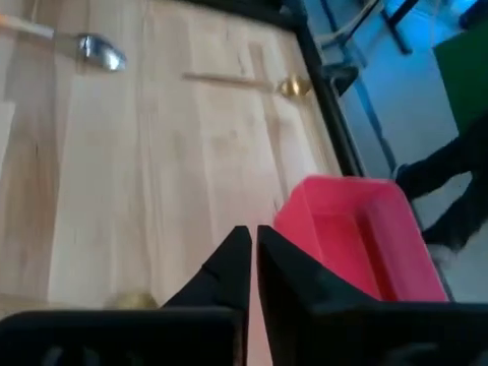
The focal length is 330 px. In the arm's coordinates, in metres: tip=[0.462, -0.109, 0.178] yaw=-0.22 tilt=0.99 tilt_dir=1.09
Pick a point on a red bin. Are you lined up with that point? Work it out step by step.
Red bin: pixel (344, 218)
Going straight down, the gripper lands at: (150, 329)
Error right in the image ≈ 0.205 m
Error up in the image ≈ 0.130 m
Image right, in the arm's axes = (cos(yaw), sin(yaw)) = (cos(-0.22), sin(-0.22)) = (0.976, -0.218)
Image up, in the arm's axes = (-sin(yaw), cos(yaw)) = (0.218, 0.976)
Move = error right × image right + error up × image up = 0.205 × (0.976, -0.218) + 0.130 × (0.218, 0.976) = (0.228, 0.082) m
New position = tip + move = (0.462, -0.109) + (0.228, 0.082) = (0.690, -0.027) m
Length of the move = √(0.228² + 0.082²) = 0.242 m
Lined up (within 0.02 m)? 0.242 ≥ 0.02, so no
